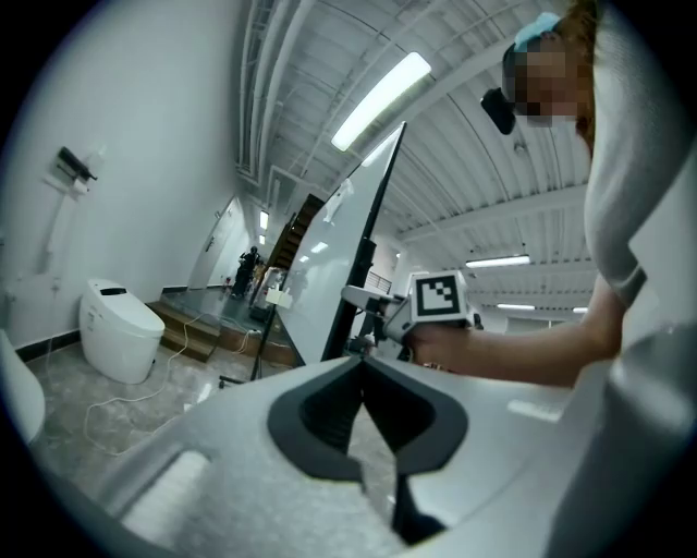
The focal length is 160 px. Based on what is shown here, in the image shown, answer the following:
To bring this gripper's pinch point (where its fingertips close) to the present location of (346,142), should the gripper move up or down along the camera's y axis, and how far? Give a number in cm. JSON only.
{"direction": "up", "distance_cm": 134.9}

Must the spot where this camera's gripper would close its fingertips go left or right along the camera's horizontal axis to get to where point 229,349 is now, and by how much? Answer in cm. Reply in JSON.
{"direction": "left", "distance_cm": 153.2}

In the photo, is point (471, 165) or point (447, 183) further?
point (447, 183)

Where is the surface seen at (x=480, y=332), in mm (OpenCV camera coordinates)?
(150, 67, 162)

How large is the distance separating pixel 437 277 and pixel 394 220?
2902mm

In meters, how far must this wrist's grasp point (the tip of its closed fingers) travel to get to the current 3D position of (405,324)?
0.098

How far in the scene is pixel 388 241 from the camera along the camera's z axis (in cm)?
304.5

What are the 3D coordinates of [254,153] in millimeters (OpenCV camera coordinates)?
(-1344, -1664, 1692)

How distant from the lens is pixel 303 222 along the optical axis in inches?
121.38

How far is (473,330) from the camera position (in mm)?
168

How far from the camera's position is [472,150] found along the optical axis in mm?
1186

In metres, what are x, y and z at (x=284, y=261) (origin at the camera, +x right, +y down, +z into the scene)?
(-1.554, -0.359, 3.487)

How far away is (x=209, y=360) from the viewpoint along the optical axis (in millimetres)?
1239

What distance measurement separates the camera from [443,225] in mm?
2293

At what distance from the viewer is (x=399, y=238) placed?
309.1 cm

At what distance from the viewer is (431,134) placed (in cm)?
121.5

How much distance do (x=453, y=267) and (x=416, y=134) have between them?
125.87 inches

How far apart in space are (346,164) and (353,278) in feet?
7.207

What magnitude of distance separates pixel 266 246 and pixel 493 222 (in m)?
4.959

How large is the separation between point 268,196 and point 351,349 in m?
3.194

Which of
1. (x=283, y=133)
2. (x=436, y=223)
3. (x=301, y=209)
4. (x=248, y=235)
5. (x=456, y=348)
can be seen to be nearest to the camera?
(x=456, y=348)

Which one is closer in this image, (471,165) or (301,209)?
(471,165)

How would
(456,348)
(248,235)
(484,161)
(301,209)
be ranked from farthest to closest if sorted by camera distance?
(248,235)
(301,209)
(484,161)
(456,348)

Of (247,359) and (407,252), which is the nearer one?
(247,359)

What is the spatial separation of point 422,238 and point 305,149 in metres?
2.292

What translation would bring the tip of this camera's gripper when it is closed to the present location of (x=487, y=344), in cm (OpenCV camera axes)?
(14.4, 2.4, 4.0)

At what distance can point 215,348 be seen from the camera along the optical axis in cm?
144.4
